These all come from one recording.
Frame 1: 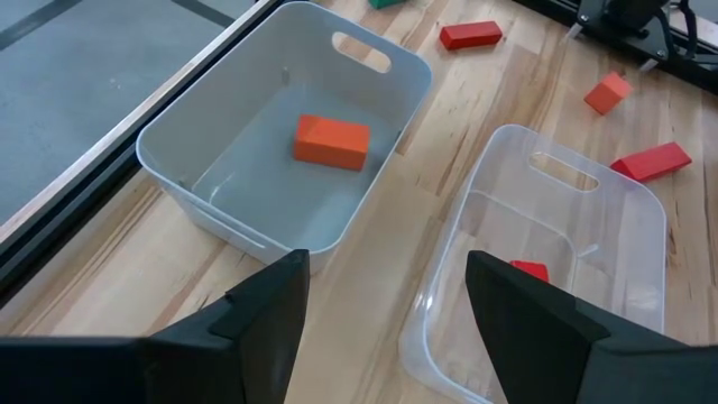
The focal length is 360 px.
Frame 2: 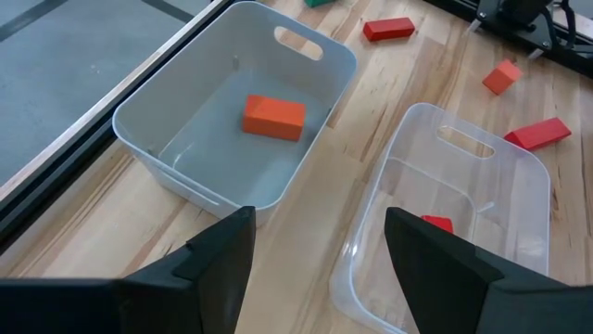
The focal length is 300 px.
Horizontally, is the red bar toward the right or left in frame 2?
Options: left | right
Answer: right
